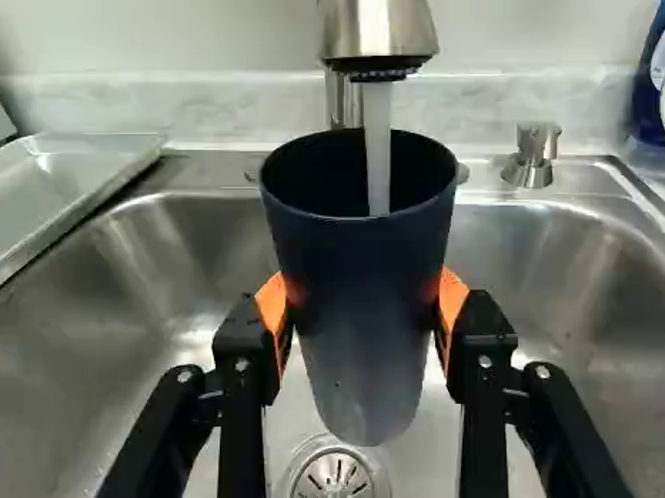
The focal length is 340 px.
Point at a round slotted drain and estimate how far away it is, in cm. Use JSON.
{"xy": [336, 493], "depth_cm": 35.1}
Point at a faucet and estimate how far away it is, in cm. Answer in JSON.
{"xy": [528, 169], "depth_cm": 37.0}
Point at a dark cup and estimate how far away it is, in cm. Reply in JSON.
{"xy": [313, 197], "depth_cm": 16.9}
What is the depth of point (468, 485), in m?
0.088
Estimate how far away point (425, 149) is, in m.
0.150
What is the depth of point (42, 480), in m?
0.300
